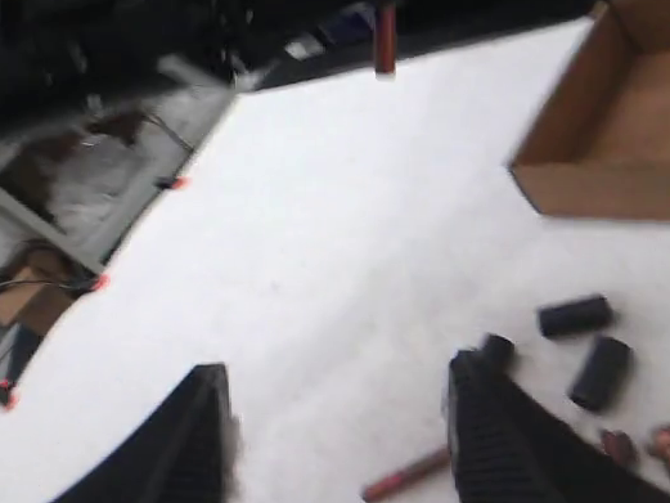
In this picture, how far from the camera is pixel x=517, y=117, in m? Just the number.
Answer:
0.490
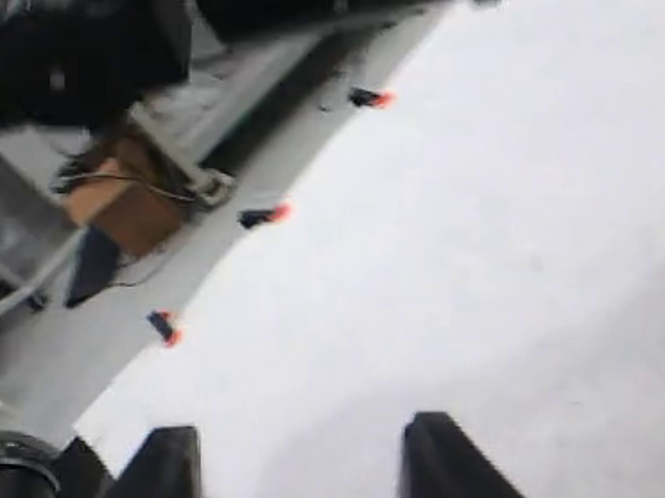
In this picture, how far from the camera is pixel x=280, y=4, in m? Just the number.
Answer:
0.321
